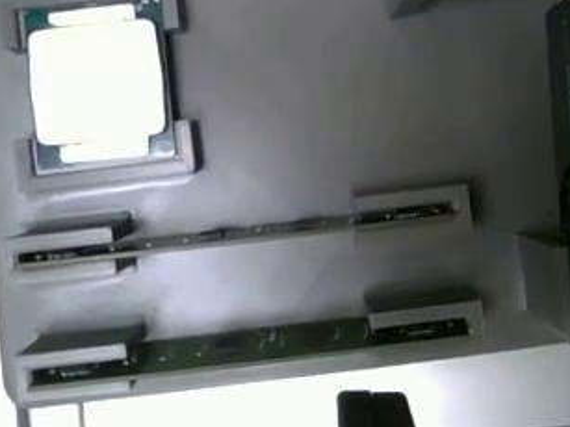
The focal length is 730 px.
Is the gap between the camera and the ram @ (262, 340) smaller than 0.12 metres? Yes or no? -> no
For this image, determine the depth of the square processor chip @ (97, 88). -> 23.5 centimetres
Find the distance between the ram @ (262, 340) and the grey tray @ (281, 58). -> 9.3 centimetres
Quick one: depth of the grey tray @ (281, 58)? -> 24.5 centimetres
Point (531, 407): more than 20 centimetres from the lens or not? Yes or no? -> yes
